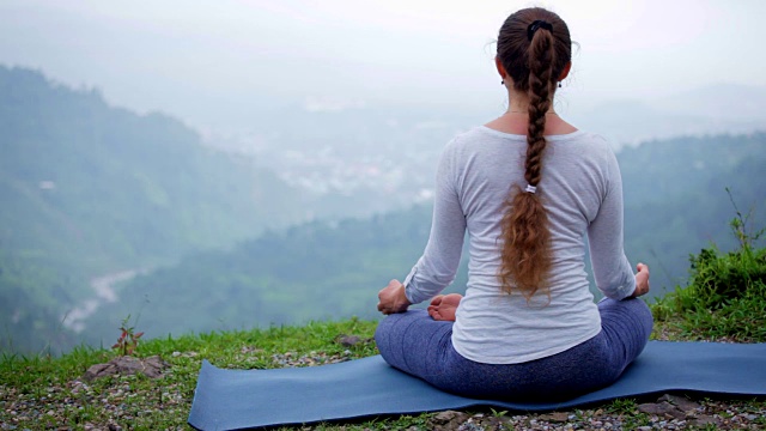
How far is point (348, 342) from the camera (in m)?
3.71
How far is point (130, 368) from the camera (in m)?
3.27
